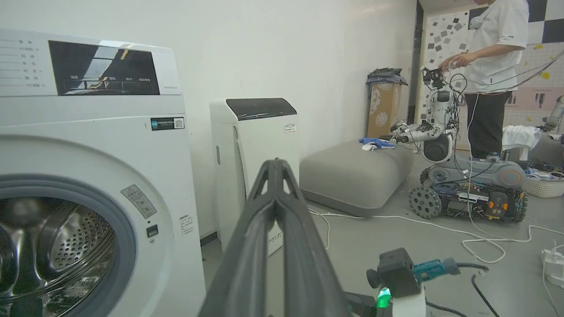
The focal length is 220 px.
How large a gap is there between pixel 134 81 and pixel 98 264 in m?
0.373

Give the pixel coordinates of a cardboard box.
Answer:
(383, 105)

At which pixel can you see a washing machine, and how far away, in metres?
[167,153], 0.435 metres

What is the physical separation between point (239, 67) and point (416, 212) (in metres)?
1.325

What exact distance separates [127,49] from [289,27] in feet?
3.525

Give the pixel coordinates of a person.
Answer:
(497,53)

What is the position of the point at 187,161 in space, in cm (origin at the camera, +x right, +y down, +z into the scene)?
(-20.0, 1.8, 46.4)

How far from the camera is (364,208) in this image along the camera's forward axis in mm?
1211

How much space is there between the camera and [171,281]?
484 mm

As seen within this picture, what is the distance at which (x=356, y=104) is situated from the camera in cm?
197.2

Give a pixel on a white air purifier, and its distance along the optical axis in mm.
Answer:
(260, 145), 823 mm

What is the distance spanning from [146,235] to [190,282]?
17.5 centimetres

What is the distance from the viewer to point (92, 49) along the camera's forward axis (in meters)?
0.346

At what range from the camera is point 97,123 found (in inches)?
13.90

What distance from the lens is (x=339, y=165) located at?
1.274 m

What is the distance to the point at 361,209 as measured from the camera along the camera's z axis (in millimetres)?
1226

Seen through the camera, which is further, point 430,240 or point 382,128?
point 382,128

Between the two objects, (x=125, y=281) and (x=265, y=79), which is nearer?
(x=125, y=281)

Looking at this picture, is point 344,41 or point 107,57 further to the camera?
point 344,41

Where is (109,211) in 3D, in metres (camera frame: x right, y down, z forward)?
(-0.314, 0.109, 0.388)

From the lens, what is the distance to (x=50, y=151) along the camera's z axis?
1.040ft
